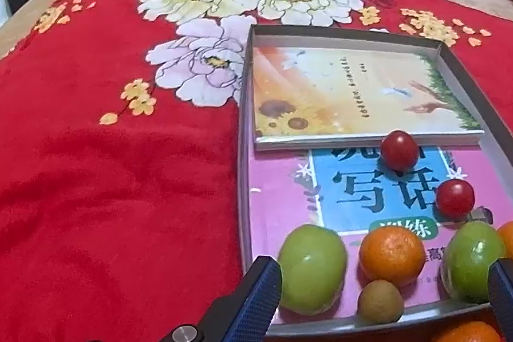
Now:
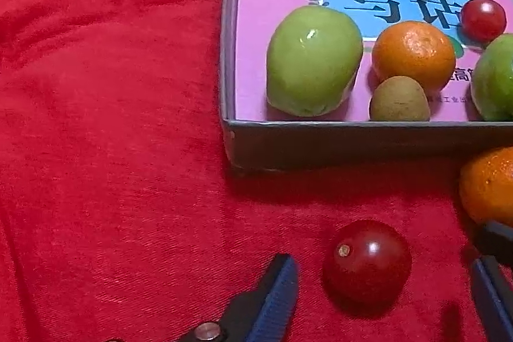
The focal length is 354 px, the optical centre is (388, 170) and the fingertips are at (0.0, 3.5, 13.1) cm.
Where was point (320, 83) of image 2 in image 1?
[318, 295]
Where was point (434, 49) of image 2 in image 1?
[405, 255]
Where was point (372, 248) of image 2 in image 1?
out of view
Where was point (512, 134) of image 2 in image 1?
[469, 314]
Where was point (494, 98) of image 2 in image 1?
[456, 286]
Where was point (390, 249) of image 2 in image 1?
out of view
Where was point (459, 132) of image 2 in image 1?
[425, 322]
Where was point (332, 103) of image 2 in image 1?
[328, 303]
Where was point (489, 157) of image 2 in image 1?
[450, 334]
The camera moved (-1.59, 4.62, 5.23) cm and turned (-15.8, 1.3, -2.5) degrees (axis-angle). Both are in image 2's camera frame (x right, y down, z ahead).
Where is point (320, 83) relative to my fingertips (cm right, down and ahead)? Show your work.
In image 1: (318, 295)
Lens distortion: too large to triangulate
Depth ≈ 12.5 cm
Right of the camera ≈ -2.5 cm
Down from the camera ≈ -3.2 cm
From the fingertips = (right, down, depth) - fingertips = (-2.5, -3.2, 12.5) - (0.0, 3.5, 13.1) = (-2.5, -6.7, -0.6) cm
Would the fingertips close on that exact spot? no
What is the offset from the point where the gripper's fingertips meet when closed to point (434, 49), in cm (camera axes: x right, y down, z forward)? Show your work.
In image 1: (405, 255)
Lens distortion: too large to triangulate
Depth ≈ 14.9 cm
Right of the camera ≈ 2.0 cm
Down from the camera ≈ -5.3 cm
From the fingertips = (right, down, depth) - fingertips = (2.0, -5.3, 14.9) - (0.0, 3.5, 13.1) = (2.0, -8.8, 1.8) cm
Would the fingertips close on that exact spot? no
